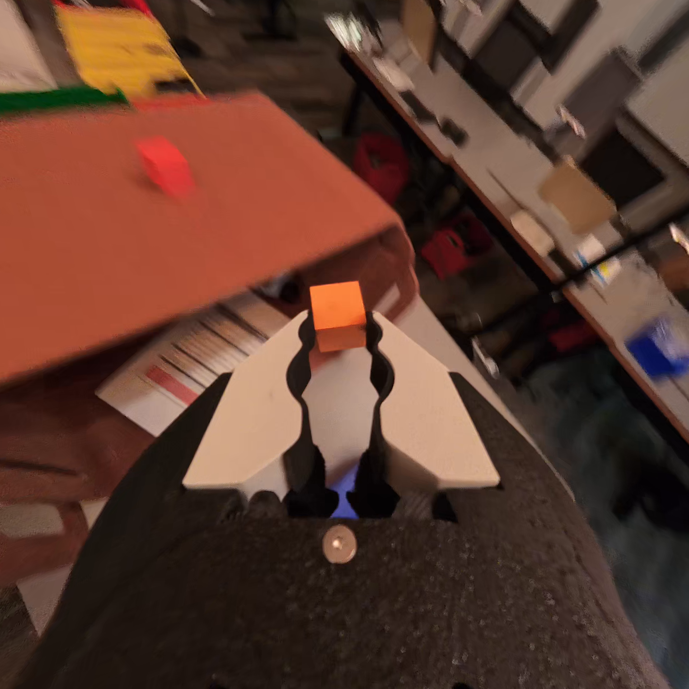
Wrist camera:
Operator: Could you estimate how far the orange cube at [337, 315] is from the camera, in centimeters? Return JSON.
Robot: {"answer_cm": 13.9}
Operator: Say which is nearer to the lens: the surface at [6, 469] or the surface at [521, 417]. Return JSON.
Robot: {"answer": "surface at [6, 469]"}
Operator: How far is the surface at [7, 365] from where the picture was taken, in centimeters? Return JSON.
Robot: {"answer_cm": 15.1}
Operator: Of the surface at [507, 502] and the surface at [20, 556], which one is farther from the camera? Return JSON.
Robot: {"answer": "surface at [20, 556]"}
Operator: How far does the surface at [303, 241] lie from the point of view of this shot, in centimeters? Return JSON.
Robot: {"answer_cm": 25.7}
Operator: What's the camera depth reading for the surface at [432, 25], in centimeters? Return JSON.
Robot: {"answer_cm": 143.4}
Operator: Give an estimate of the distance between the orange cube at [337, 315] and the surface at [7, 365]. Measure in centimeters. Return JSON.
Robot: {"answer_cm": 17.5}
